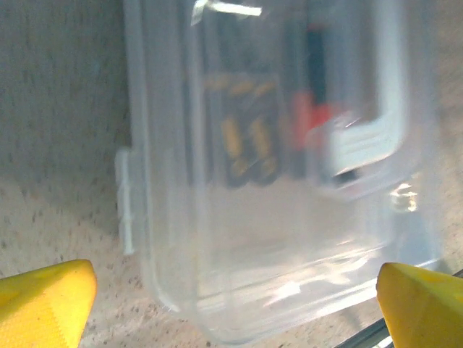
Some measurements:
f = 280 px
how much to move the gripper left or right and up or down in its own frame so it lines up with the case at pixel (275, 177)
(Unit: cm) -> right 3.6, down 4.5
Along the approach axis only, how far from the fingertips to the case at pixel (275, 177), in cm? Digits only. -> 15.7
